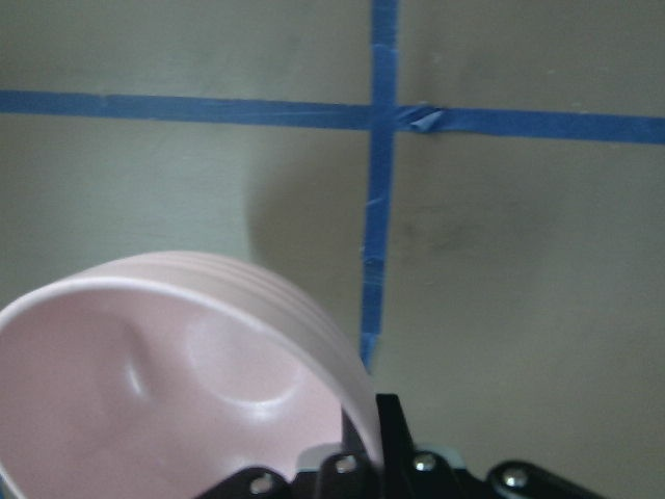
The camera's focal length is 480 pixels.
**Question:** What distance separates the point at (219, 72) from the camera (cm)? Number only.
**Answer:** 19.2

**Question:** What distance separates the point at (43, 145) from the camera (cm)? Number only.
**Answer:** 21.5

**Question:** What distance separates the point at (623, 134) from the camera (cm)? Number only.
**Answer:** 17.8

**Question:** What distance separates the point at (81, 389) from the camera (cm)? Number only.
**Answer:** 15.5

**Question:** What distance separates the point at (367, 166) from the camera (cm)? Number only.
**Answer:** 19.8

